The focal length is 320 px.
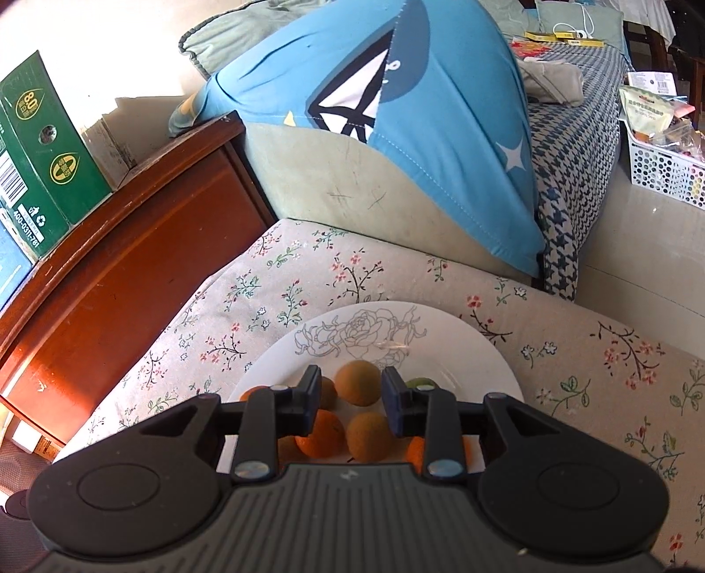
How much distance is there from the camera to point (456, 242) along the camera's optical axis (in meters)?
0.24

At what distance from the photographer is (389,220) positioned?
0.913 feet

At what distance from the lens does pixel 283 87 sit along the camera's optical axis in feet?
0.78

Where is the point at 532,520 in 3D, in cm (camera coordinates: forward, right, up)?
(3.8, 3.0, -3.7)

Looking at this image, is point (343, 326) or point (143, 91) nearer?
point (343, 326)

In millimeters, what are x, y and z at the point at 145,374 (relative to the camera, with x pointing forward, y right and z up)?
(313, -229, -89)

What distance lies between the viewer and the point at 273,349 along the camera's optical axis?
9.80 inches

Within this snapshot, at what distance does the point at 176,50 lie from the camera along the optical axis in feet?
1.34

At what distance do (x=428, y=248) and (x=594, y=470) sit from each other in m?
0.23

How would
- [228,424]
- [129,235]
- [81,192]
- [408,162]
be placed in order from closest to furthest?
[228,424]
[408,162]
[81,192]
[129,235]

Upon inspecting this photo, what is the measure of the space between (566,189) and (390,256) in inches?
8.93

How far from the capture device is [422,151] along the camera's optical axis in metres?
0.19

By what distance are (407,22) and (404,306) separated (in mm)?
186

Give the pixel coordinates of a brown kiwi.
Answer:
[358, 382]

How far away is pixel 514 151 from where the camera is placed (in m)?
0.17

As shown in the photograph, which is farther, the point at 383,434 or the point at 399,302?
the point at 399,302

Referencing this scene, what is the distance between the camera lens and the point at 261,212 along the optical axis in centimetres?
41.5

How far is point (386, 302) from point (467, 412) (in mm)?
154
